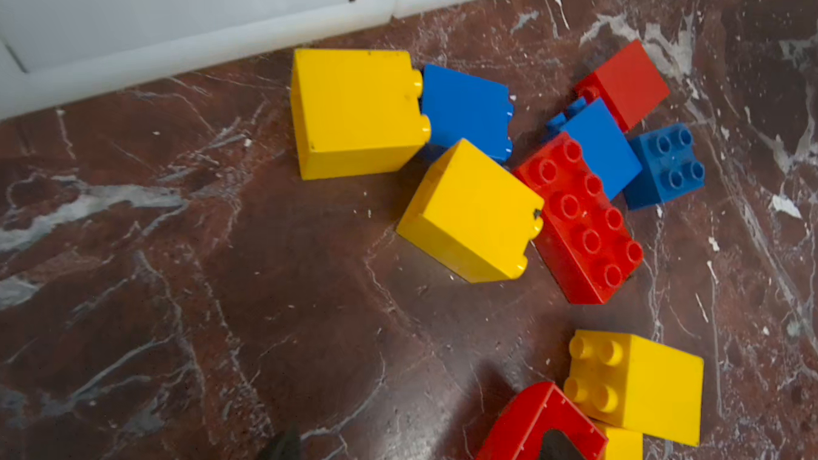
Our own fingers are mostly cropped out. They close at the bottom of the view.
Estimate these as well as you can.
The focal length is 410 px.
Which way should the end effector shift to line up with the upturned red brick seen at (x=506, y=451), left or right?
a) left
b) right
b
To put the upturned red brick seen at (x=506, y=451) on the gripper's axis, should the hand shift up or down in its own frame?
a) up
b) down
b
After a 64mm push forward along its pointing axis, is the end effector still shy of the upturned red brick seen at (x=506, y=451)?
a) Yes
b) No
b
